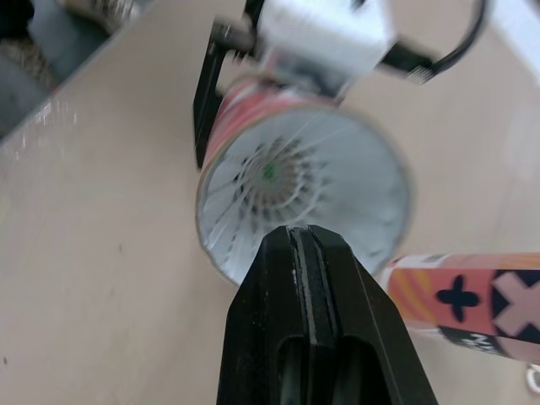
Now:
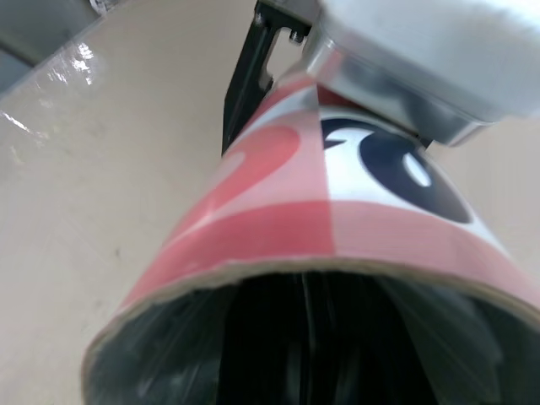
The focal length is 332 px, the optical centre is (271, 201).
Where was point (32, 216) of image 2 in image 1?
[45, 230]
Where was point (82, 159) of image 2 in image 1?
[79, 180]
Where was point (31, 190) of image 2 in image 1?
[41, 209]
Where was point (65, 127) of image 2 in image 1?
[61, 157]
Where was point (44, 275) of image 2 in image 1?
[63, 276]
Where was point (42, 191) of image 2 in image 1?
[50, 209]
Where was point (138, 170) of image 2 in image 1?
[127, 182]
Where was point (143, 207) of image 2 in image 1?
[135, 210]
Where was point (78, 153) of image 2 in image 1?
[75, 176]
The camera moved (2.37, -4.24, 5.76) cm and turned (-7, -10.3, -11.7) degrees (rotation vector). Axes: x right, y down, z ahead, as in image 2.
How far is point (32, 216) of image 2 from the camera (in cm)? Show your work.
In image 1: (45, 230)
Lens distortion: small
Without the rotation = (45, 230) rotated by (7, 10.3, 11.7) degrees = (125, 152)
Shift in x = 125 − 32 = 93 px
Pixels from centre = 125 − 271 = -146 px
Depth = (focal length × move right − pixels from centre × move ahead) / shift = (332 × 2.37 − (-146) × 5.76) / 93 = (786.84 − (-840.96)) / 93 = 1627.8 / 93 = 17.5 cm
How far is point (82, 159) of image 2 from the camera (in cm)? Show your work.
In image 1: (79, 180)
Lens distortion: small
Without the rotation = (79, 180) rotated by (7, 10.3, 11.7) degrees = (160, 112)
Shift in x = 160 − 82 = 78 px
Pixels from centre = 160 − 271 = -111 px
Depth = (focal length × move right − pixels from centre × move ahead) / shift = (332 × 2.37 − (-111) × 5.76) / 78 = (786.84 − (-639.36)) / 78 = 1426.2 / 78 = 18.3 cm
